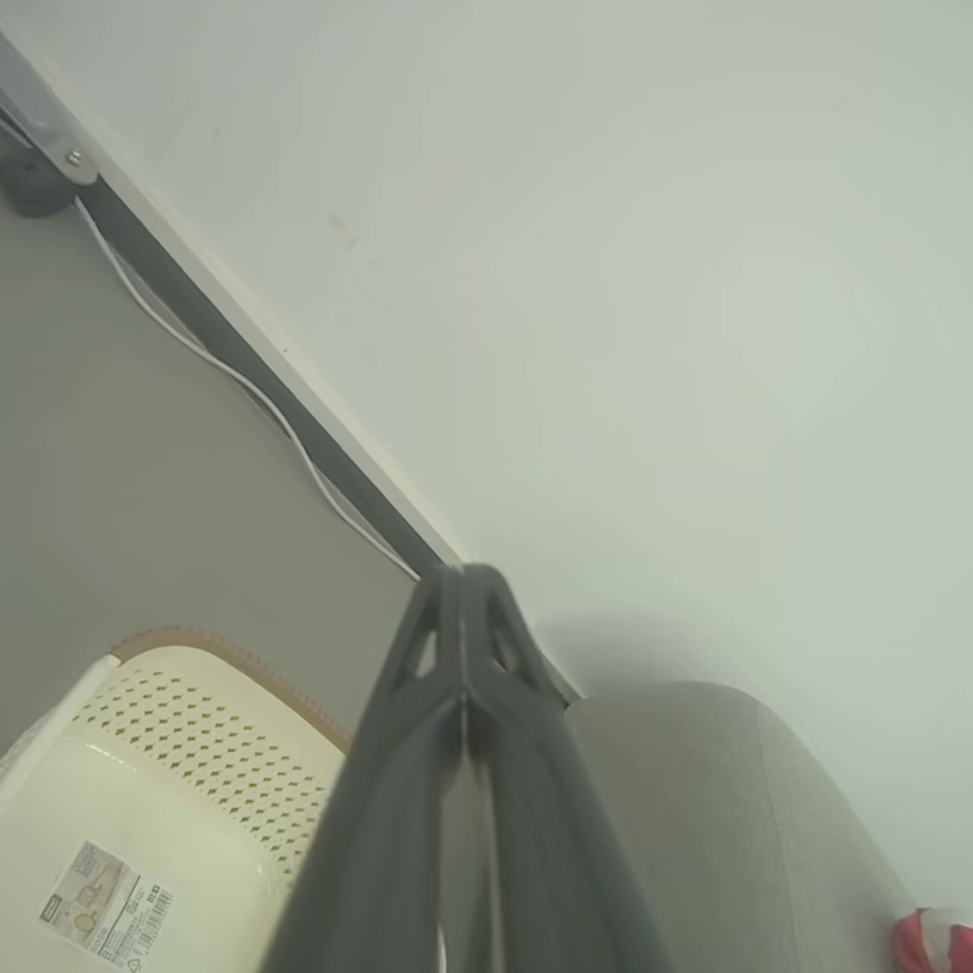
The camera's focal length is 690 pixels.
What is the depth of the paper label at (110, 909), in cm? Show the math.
Physical size ≈ 7.9 cm
Endpoints: (60, 880), (157, 936)
Size in the image = √((157 - 60)² + (936 - 880)²) = 112 px
Depth = focal length · physical size / size in the image = 690 · 7.9 / 112 = 48.7 cm
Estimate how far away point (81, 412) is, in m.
0.60
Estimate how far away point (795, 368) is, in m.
0.64
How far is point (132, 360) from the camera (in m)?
0.67
